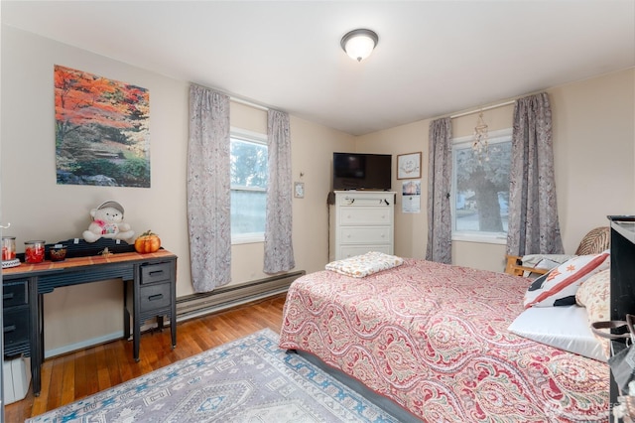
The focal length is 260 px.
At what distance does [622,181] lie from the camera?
2410 mm

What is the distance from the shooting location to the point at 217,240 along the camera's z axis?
2.91 meters

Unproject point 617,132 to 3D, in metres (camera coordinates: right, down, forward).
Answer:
(2.80, -0.74, 2.43)

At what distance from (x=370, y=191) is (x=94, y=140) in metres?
3.17

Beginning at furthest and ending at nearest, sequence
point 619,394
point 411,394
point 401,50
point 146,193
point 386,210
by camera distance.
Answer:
point 386,210, point 146,193, point 401,50, point 411,394, point 619,394

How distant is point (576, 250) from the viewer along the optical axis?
256 centimetres

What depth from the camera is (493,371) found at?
104 centimetres

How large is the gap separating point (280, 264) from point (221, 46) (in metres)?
2.50

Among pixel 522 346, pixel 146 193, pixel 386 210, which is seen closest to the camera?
pixel 522 346

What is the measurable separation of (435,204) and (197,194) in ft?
9.73

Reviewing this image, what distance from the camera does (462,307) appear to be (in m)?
1.41

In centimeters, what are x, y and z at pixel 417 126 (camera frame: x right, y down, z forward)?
(146, -125, 383)

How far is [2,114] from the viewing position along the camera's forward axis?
1.88m

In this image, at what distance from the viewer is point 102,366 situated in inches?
76.8

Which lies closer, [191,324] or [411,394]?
[411,394]

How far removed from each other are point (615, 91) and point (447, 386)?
3170 mm

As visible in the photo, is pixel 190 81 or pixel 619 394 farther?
pixel 190 81

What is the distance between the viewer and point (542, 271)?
7.50 feet

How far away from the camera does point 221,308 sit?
9.86ft

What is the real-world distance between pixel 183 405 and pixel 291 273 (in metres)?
2.23

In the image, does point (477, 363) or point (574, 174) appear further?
point (574, 174)

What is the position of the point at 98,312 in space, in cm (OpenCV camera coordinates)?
(-190, 88, 227)

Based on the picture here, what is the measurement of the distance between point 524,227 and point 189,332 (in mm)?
3680
